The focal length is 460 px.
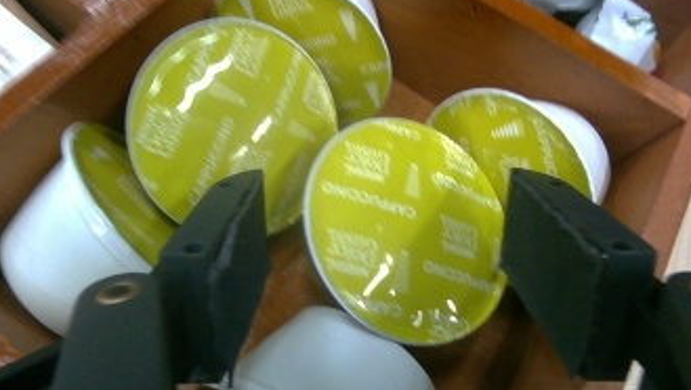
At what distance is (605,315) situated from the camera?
0.063 meters

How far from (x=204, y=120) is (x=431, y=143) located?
0.055 metres

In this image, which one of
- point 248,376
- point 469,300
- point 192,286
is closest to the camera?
point 192,286

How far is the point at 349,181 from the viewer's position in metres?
0.101

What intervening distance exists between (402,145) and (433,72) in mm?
49

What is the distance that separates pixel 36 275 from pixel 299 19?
0.270ft

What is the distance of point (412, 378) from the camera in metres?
0.092

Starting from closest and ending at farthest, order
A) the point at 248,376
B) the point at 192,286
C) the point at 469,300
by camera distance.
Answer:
the point at 192,286
the point at 248,376
the point at 469,300

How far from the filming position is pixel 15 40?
0.367 ft

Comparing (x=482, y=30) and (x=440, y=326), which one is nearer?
(x=440, y=326)

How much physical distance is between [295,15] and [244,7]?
0.014 m

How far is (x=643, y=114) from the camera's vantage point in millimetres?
114

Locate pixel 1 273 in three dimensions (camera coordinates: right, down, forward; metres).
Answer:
(-0.078, 0.018, 0.103)

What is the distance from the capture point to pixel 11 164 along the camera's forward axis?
94mm

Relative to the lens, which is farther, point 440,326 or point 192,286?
point 440,326

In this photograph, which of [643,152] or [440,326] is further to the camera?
[643,152]

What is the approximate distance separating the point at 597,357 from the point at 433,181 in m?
0.053

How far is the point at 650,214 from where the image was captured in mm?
100

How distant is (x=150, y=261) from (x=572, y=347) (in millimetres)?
74

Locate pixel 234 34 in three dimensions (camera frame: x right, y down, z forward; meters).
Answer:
(-0.026, -0.038, 0.105)

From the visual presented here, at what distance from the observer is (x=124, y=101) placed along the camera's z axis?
0.364ft

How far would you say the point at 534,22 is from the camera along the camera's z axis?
115mm

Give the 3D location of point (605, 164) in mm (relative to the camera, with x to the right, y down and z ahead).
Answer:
(67, -8, 116)
